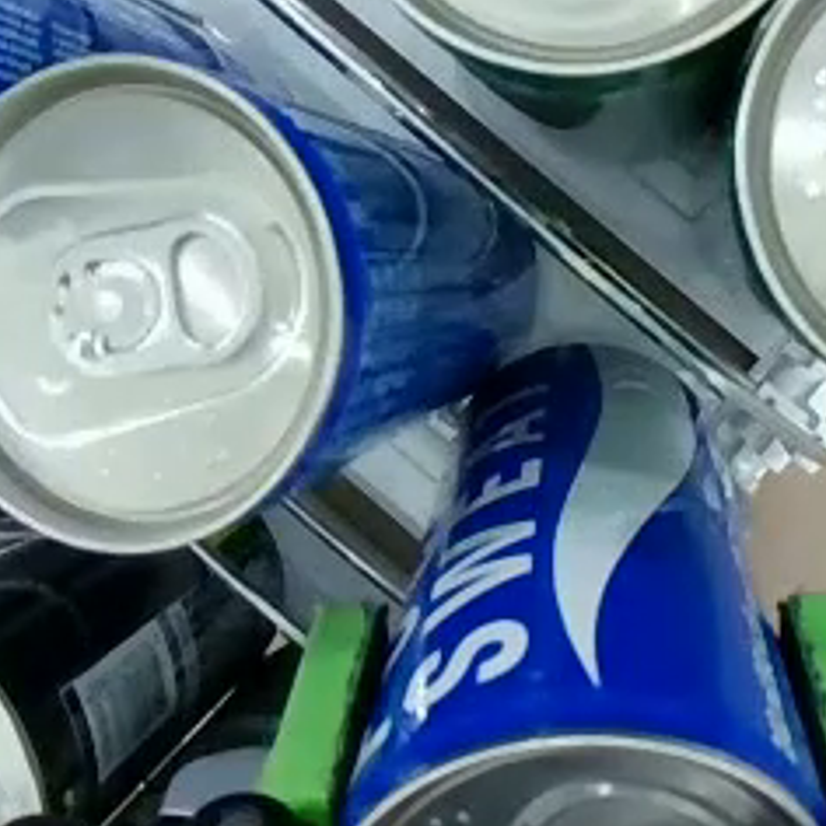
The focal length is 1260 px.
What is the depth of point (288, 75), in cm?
26.1
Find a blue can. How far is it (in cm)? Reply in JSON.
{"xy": [579, 820], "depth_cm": 10.0}
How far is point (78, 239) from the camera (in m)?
0.13
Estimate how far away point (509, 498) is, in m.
0.15
